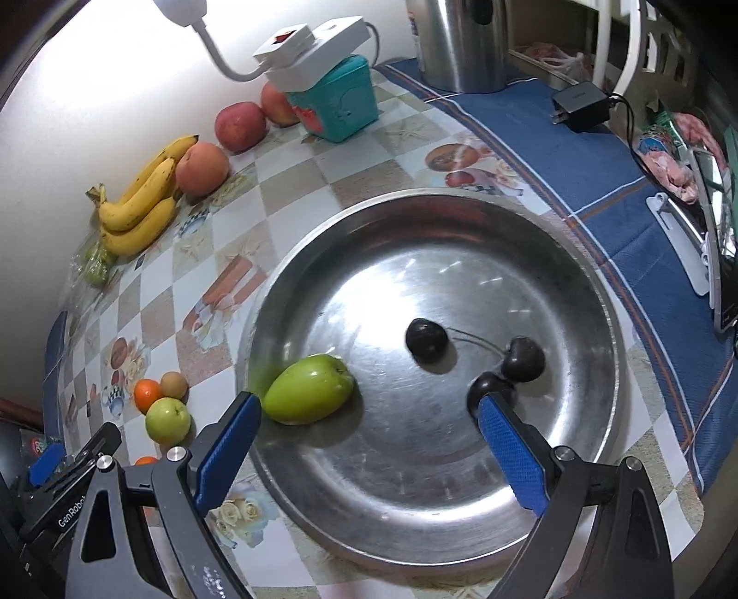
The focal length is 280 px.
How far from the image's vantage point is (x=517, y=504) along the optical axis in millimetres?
120

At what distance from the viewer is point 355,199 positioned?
229mm

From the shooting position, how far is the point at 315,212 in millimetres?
235

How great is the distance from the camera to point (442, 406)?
0.16m

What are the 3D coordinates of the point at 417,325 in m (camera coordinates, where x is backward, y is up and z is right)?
(-0.159, -0.005, 0.028)

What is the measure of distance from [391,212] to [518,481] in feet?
0.57

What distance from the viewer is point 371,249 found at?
200 millimetres

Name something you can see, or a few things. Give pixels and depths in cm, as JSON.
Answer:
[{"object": "big silver bowl", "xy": [577, 286], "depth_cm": 13.9}, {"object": "green fruit", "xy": [310, 390], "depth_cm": 15.1}]

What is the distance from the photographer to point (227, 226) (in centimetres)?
26.3

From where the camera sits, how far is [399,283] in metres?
0.20

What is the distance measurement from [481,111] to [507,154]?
3.35 inches

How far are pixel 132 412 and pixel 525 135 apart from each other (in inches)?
20.67

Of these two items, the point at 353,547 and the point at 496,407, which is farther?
the point at 353,547

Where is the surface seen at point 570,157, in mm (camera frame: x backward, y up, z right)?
(-197, 162, 206)

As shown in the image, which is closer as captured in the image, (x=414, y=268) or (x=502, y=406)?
(x=502, y=406)

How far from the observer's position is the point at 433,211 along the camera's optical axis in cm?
18.2

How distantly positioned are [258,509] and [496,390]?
18.4cm

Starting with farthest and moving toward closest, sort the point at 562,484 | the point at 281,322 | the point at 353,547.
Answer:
1. the point at 281,322
2. the point at 353,547
3. the point at 562,484
